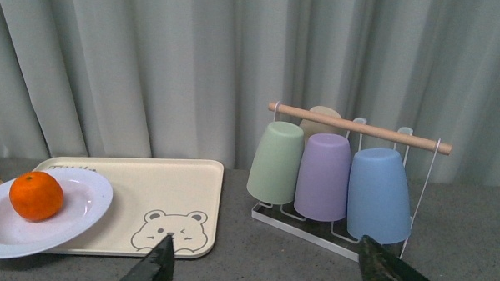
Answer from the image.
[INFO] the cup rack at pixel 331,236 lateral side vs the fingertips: Right
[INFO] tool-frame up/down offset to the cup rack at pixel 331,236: Down: 26 centimetres
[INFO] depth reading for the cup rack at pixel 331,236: 49 centimetres
